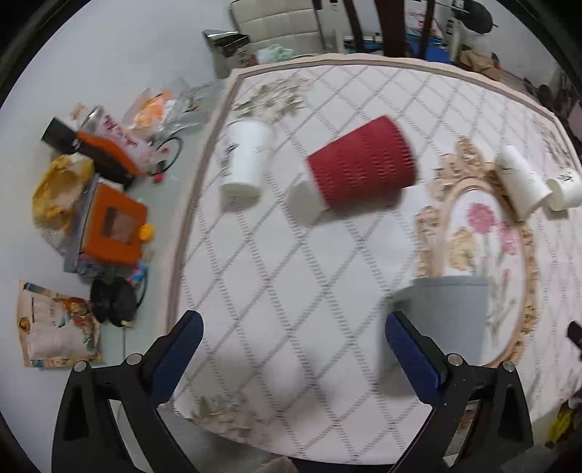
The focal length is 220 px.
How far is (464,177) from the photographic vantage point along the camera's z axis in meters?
0.226

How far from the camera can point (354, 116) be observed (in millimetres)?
288

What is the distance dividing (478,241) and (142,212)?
0.521 m

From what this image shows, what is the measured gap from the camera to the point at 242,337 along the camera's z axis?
24.8 cm

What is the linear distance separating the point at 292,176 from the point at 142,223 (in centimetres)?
27.8

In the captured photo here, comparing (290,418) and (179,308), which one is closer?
(290,418)

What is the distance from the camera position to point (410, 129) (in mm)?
261

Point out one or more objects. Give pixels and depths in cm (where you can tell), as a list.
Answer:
- grey cup (449,309)
- white cup (245,158): 24.5 cm
- red ribbed cup (362,162): 19.3 cm
- table (276,277): 25.7 cm

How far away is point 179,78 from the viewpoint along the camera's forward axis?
1.229 ft

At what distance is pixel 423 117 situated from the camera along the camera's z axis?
26.1cm

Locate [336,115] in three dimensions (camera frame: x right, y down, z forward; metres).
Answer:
(0.067, -0.201, 0.295)

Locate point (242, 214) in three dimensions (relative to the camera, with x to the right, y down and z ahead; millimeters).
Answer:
(-67, -42, 289)

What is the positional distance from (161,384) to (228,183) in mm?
223

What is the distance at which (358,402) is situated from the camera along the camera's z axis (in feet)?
0.647

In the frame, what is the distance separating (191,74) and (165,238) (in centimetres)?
66.5

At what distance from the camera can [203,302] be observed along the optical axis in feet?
0.891

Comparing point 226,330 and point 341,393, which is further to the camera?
point 226,330
